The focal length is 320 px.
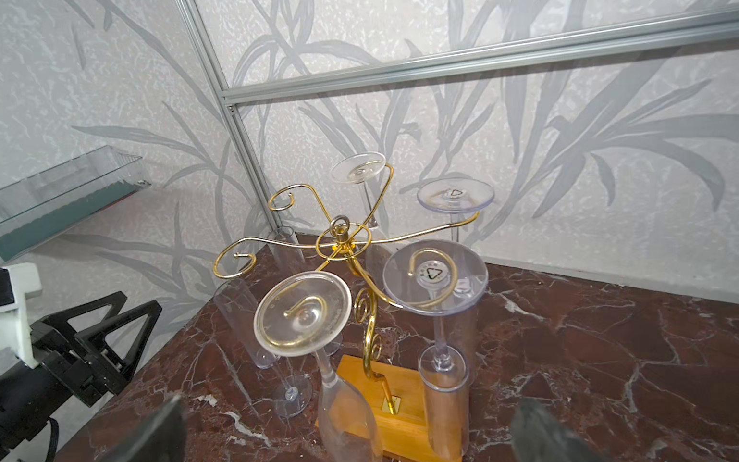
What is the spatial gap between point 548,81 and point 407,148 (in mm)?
271

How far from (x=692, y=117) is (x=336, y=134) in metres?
0.601

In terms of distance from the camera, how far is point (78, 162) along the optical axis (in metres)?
0.585

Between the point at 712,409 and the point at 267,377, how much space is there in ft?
2.111

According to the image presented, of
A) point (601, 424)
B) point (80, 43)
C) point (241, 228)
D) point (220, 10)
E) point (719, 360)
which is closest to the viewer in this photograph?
point (601, 424)

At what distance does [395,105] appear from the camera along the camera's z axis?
2.171 feet

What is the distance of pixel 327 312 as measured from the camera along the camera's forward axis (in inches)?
8.85

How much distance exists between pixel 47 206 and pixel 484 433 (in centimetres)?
81.3

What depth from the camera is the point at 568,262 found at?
0.682 m

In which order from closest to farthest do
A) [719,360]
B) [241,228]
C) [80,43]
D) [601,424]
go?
[601,424]
[719,360]
[80,43]
[241,228]

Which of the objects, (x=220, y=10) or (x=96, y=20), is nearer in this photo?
(x=96, y=20)

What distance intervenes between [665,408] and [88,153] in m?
1.020

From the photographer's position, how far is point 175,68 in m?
0.730

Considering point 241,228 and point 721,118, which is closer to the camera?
point 721,118

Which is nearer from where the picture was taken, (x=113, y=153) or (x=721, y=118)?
(x=721, y=118)

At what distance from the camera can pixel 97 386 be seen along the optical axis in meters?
0.303

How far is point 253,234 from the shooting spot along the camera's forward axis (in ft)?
3.235

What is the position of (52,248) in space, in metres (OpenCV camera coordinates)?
(-0.603, 0.031, 0.570)

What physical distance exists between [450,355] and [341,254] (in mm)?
132

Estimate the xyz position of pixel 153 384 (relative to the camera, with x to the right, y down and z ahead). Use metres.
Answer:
(-0.444, 0.294, 0.633)

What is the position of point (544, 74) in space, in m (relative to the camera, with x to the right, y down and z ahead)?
(0.271, -0.229, 0.527)

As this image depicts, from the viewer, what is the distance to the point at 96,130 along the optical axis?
61.1cm

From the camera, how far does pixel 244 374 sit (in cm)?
61.3
